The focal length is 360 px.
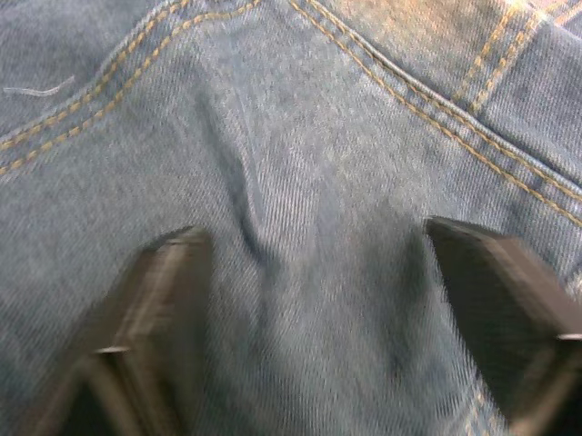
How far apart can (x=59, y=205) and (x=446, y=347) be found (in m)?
0.110

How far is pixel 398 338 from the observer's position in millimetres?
97

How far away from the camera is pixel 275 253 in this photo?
0.317 ft

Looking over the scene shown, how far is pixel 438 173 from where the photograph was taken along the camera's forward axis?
0.112m

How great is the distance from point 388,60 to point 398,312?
82mm

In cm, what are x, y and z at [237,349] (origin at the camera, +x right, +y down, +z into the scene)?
(-1.3, 3.4, 9.0)

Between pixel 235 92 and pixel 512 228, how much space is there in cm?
9.3

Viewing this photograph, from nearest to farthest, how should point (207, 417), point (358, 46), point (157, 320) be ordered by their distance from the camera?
1. point (157, 320)
2. point (207, 417)
3. point (358, 46)

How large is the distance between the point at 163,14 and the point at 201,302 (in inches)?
3.40

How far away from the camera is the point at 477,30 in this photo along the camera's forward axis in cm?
12.0

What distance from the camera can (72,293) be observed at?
0.288 feet

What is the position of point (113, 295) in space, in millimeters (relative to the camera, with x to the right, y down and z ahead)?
(-31, 15, 63)

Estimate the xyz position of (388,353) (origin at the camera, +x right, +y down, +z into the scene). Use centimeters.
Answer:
(2.7, 3.8, 9.5)

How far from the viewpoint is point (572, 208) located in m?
0.102

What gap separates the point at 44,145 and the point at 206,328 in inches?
2.68

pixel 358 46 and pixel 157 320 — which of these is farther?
pixel 358 46

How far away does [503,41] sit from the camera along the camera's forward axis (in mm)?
117

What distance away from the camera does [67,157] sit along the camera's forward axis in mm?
99

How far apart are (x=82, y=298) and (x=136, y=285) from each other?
0.034 metres

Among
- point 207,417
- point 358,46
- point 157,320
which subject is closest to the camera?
point 157,320

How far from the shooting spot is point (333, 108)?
0.116 m
